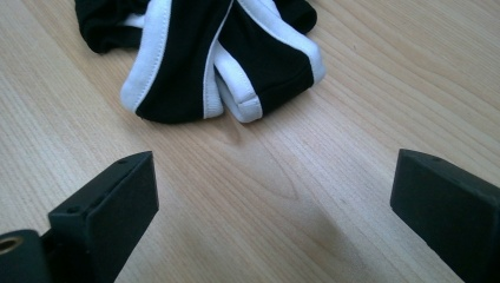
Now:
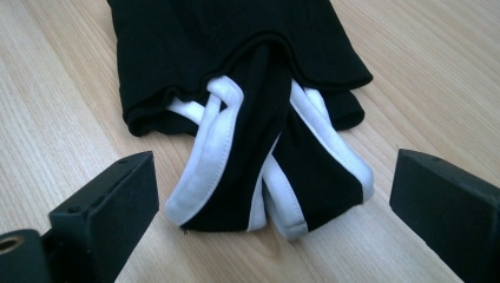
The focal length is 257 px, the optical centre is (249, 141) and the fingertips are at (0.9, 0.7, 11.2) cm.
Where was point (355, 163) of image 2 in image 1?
[302, 41]
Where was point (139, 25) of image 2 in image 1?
out of view
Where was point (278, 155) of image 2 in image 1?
[228, 45]
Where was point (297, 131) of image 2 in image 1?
[248, 27]
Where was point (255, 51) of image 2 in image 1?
out of view
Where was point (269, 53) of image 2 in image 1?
out of view
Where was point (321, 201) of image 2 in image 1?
[271, 76]
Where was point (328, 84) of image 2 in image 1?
out of view
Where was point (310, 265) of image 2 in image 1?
[271, 149]
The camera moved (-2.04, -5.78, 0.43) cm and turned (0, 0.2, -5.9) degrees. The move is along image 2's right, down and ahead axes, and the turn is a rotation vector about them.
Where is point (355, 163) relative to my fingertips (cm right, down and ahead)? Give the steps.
Match in image 1: (302, 41)
Lens distortion: small
With the camera's turn undone = (302, 41) rotated by (0, -0.2, 5.9) degrees = (311, 47)
Parallax in y = 47 - 163 = -116 px
Pixels from centre = 47 - 141 = -94 px
Depth = (focal length * move down - pixels from centre * move ahead) / parallax = (257 * (-5.78) - (-94) * 0.43) / (-116) = (-1485.46 - (-40.42)) / (-116) = -1445.04 / (-116) = 12.5 cm
Right of the camera = (x - centre x) * depth / focal length = (355 - 249) * 12.5 / 257 = 5.2 cm
Down from the camera = (y - centre y) * depth / focal length = (163 - 141) * 12.5 / 257 = 1.1 cm
From the fingertips = (right, down, depth) - fingertips = (5.2, 1.1, 12.5) - (0.9, 0.7, 11.2) = (4.3, 0.4, 1.3) cm
Between the fingers? maybe
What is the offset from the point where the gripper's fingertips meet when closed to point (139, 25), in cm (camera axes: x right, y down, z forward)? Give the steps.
Match in image 1: out of view, so can't triangulate
Estimated depth ~ 15.7 cm
Right of the camera = (x - centre x) * depth / focal length = (139 - 249) * 15.7 / 257 = -6.7 cm
Down from the camera = (y - centre y) * depth / focal length = (25 - 141) * 15.7 / 257 = -7.1 cm
From the fingertips = (right, down, depth) - fingertips = (-6.7, -7.1, 15.7) - (0.9, 0.7, 11.2) = (-7.6, -7.8, 4.5) cm
Between the fingers? no
